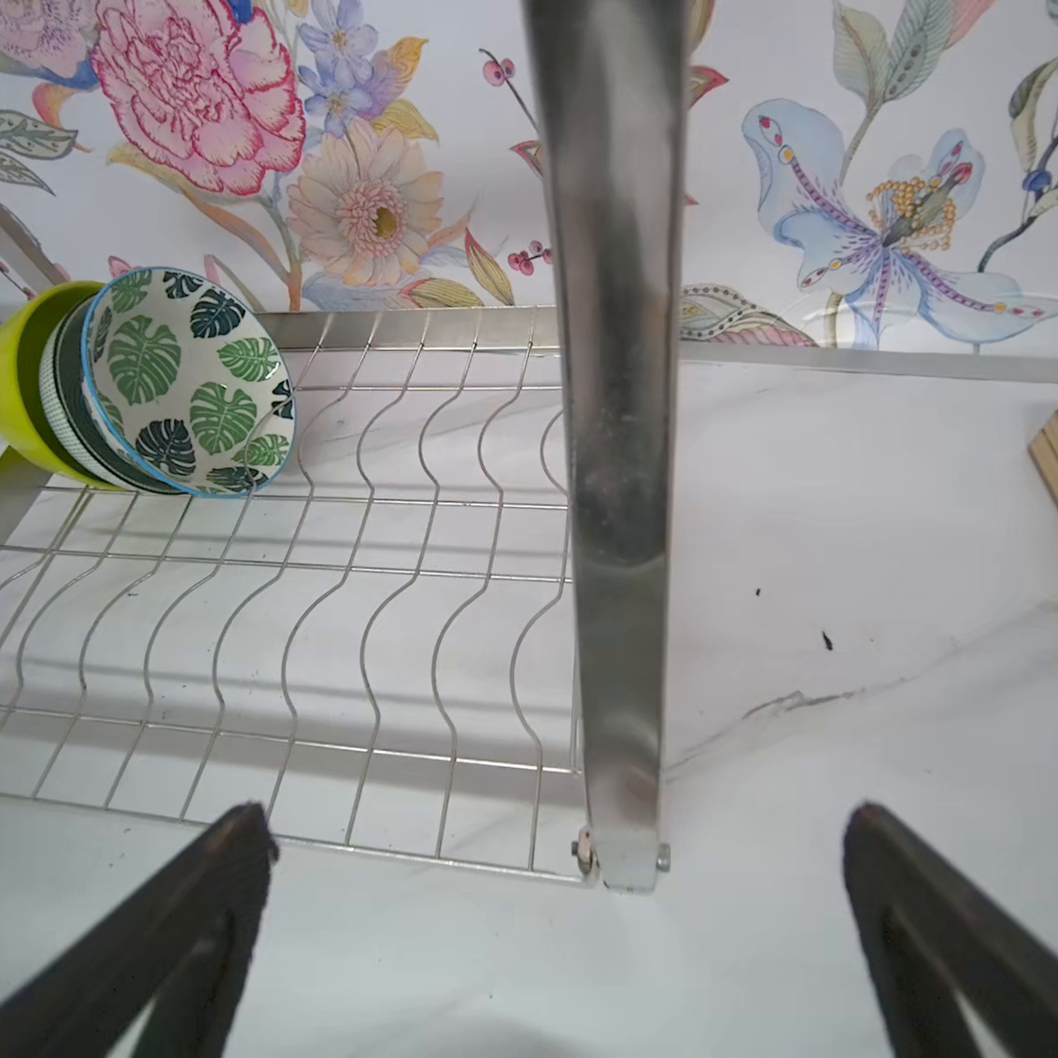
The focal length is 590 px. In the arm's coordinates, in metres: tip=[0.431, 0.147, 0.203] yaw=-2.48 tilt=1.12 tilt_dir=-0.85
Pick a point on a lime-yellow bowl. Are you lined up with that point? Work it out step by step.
Lime-yellow bowl: at (20, 336)
Where the gripper would land, going straight down: (594, 927)
Offset right in the picture ~ -0.273 m
Offset up in the picture ~ 0.230 m
Picture right, in the arm's axes = (cos(yaw), sin(yaw)) = (cos(-2.48), sin(-2.48)) = (-0.789, -0.614)
Picture up, in the arm's axes = (-sin(yaw), cos(yaw)) = (0.614, -0.789)
Move = offset right * picture right + offset up * picture up = -0.273 * (-0.789, -0.614) + 0.230 * (0.614, -0.789) = (0.357, -0.014) m
Target = tip + move = (0.431, 0.147) + (0.357, -0.014) = (0.788, 0.133) m
Length of the move = sqrt(0.357**2 + (-0.014)**2) = 0.357 m
Lined up (within 0.02 m)? 0.357 >= 0.02, so no
